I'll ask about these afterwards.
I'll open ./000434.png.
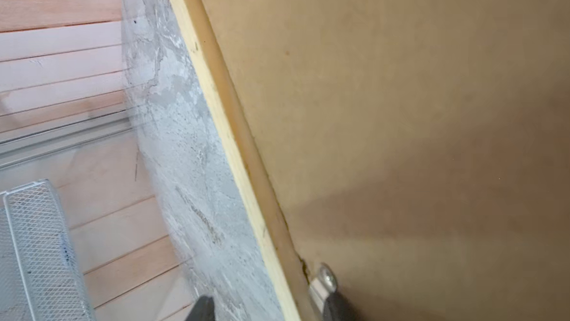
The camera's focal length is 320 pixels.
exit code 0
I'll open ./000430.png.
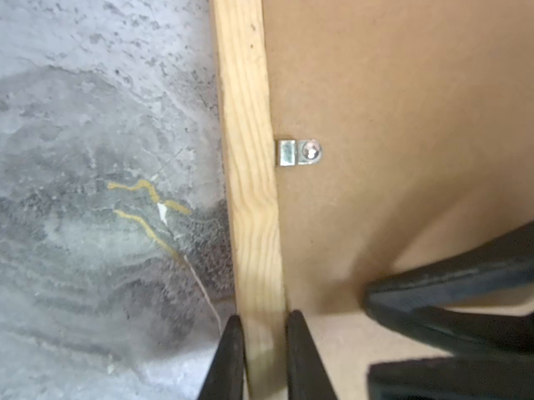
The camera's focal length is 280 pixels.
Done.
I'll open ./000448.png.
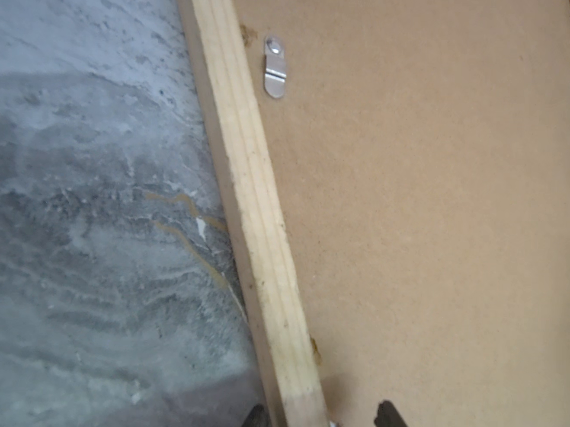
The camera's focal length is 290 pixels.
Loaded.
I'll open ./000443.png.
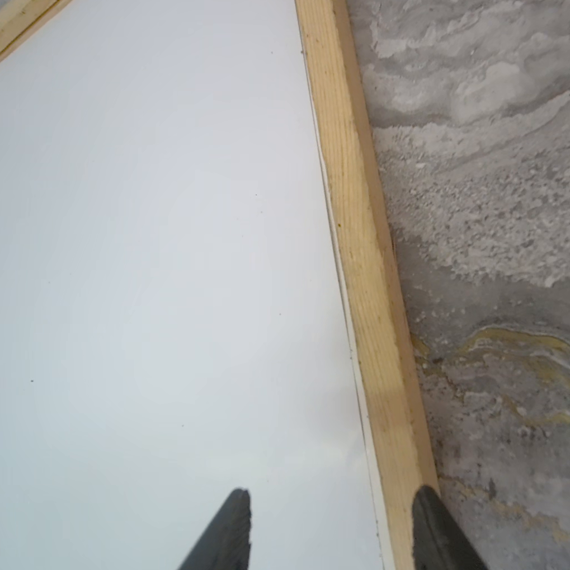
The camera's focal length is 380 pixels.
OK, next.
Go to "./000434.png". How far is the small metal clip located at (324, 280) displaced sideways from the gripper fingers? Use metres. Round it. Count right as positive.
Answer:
+0.02
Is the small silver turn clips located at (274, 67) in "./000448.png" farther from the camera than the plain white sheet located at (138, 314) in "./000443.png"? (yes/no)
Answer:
no
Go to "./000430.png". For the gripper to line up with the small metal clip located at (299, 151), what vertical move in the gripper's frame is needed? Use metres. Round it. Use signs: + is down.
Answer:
-0.05
